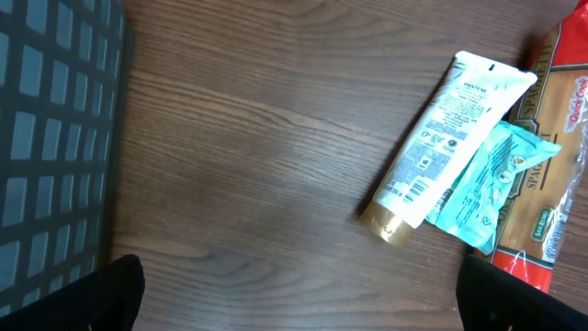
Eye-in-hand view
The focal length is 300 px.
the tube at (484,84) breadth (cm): 6
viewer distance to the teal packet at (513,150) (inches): 11
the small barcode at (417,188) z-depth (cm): 27
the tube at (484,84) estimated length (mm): 208
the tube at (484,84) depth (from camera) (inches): 11
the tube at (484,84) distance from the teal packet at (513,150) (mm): 69
